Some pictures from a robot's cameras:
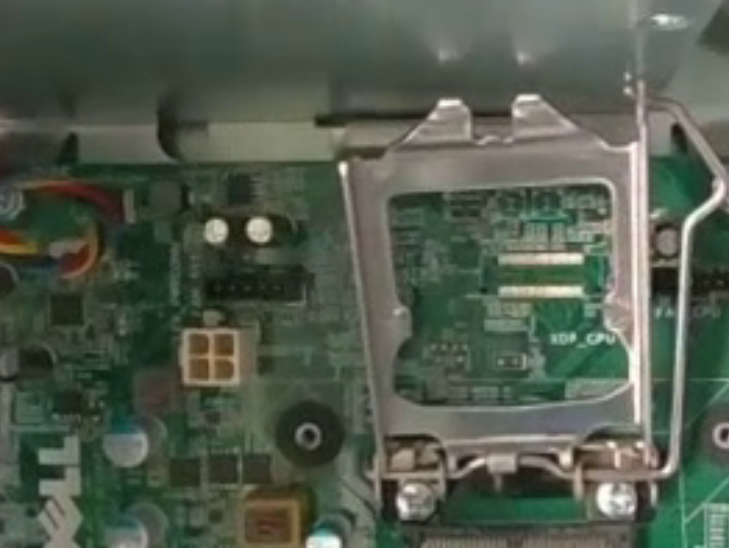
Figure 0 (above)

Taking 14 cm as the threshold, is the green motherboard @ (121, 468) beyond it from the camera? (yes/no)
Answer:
yes
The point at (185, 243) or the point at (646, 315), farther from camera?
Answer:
point at (185, 243)
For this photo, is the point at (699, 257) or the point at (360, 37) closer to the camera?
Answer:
point at (360, 37)
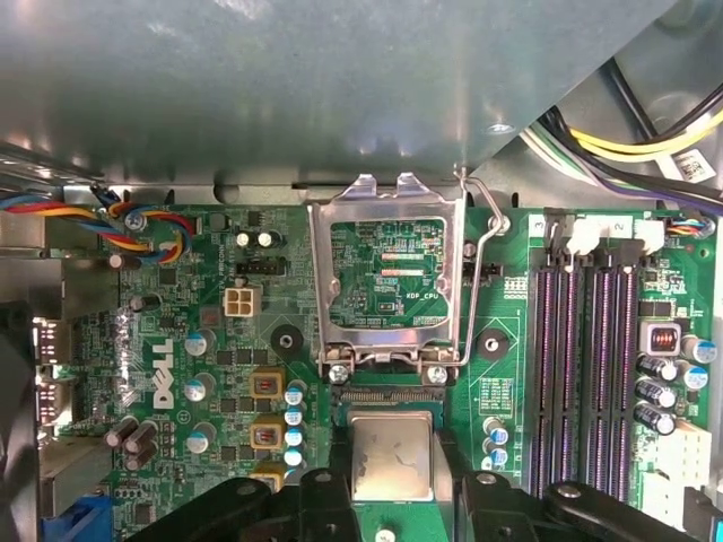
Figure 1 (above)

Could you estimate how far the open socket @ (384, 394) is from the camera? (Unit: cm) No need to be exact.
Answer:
16
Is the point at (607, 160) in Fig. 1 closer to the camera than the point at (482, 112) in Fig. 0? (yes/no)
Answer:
yes
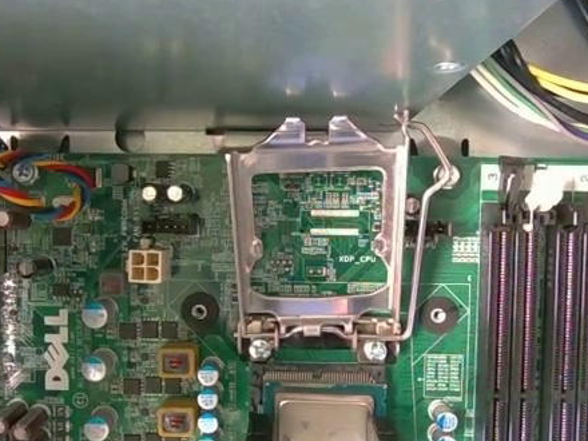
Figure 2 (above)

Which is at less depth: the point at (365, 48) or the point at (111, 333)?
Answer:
point at (365, 48)
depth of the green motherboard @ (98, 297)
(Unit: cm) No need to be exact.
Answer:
16
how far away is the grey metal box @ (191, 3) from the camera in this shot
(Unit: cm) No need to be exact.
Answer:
7
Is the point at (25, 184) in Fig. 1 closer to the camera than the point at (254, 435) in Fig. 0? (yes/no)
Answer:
yes
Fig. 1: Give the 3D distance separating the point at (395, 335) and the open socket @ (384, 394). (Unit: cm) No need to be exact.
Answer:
2
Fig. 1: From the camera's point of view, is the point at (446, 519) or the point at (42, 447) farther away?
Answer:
point at (42, 447)
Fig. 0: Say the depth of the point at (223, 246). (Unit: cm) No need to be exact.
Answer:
20
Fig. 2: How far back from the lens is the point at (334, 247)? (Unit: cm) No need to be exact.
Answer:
16
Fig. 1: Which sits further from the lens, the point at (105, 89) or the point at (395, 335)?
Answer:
point at (395, 335)
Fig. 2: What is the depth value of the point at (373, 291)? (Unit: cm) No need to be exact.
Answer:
16
